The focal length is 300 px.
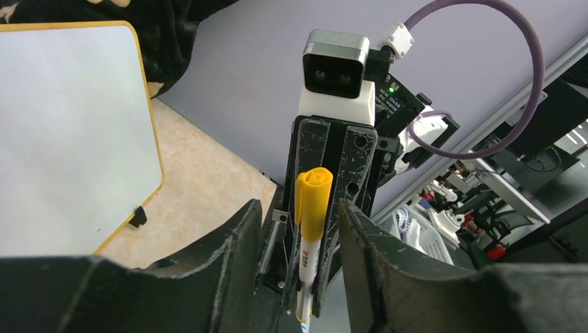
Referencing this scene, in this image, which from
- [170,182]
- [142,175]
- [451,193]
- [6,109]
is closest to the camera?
[6,109]

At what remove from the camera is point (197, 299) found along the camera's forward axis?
2.48 inches

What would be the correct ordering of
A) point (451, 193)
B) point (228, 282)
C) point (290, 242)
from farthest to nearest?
1. point (451, 193)
2. point (290, 242)
3. point (228, 282)

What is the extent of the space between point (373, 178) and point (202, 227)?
0.44 metres

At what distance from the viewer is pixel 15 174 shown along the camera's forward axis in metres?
0.28

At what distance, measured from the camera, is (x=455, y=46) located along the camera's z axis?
2.289ft

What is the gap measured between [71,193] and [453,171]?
101.4 centimetres

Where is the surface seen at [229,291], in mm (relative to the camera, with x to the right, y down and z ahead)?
(-20, 36, 86)

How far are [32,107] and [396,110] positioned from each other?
36.0 centimetres

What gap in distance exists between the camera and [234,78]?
79.7cm

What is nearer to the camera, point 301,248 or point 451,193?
point 301,248

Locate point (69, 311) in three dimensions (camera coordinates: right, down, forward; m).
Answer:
(-0.025, 0.016, 0.032)

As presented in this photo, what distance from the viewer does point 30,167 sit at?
0.30 metres

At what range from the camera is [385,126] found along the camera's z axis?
0.29 metres

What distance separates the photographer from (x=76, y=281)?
0.03m

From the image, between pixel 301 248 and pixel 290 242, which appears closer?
pixel 301 248

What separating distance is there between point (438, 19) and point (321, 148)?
0.64 metres

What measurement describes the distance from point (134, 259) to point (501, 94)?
0.87m

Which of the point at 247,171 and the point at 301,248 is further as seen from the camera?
the point at 247,171

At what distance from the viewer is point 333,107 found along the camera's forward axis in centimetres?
22.6

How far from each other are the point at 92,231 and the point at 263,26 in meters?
0.58

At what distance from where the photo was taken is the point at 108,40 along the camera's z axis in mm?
391

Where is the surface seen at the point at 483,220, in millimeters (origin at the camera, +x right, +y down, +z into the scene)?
(2745, 798, 4415)
